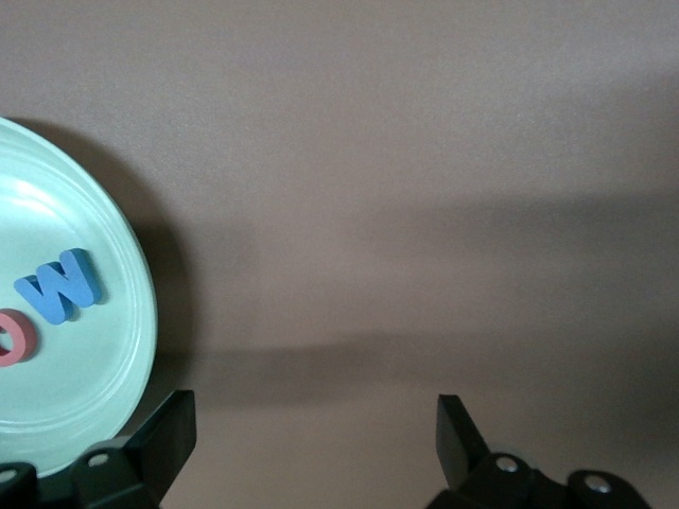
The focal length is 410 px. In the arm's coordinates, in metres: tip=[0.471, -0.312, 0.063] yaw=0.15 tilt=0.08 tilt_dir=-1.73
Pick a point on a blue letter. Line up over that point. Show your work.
Blue letter: at (67, 283)
Going straight down, the gripper lands at: (327, 349)
Gap right in the picture ≈ -0.136 m
Gap up in the picture ≈ 0.043 m
Picture right, in the arm's axes = (cos(yaw), sin(yaw)) = (cos(0.15), sin(0.15)) = (0.989, 0.149)
Picture up, in the arm's axes = (-sin(yaw), cos(yaw)) = (-0.149, 0.989)
Move = gap right × picture right + gap up × picture up = -0.136 × (0.989, 0.149) + 0.043 × (-0.149, 0.989) = (-0.141, 0.022) m
Goal = tip + move = (0.471, -0.312) + (-0.141, 0.022) = (0.330, -0.290) m
Distance to move = √((-0.141)² + 0.022²) = 0.143 m
Lined up before the move (within 0.02 m)? 0.143 ≥ 0.02, so no
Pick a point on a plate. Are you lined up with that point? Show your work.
Plate: at (69, 397)
Going straight down, the gripper lands at: (327, 349)
Gap right in the picture ≈ -0.150 m
Gap up in the picture ≈ -0.026 m
Picture right, in the arm's axes = (cos(yaw), sin(yaw)) = (cos(0.15), sin(0.15)) = (0.989, 0.149)
Picture up, in the arm's axes = (-sin(yaw), cos(yaw)) = (-0.149, 0.989)
Move = gap right × picture right + gap up × picture up = -0.150 × (0.989, 0.149) + (-0.026) × (-0.149, 0.989) = (-0.144, -0.048) m
Goal = tip + move = (0.471, -0.312) + (-0.144, -0.048) = (0.327, -0.360) m
Distance to move = √((-0.144)² + (-0.048)²) = 0.152 m
Lined up (within 0.02 m)? 0.152 ≥ 0.02, so no
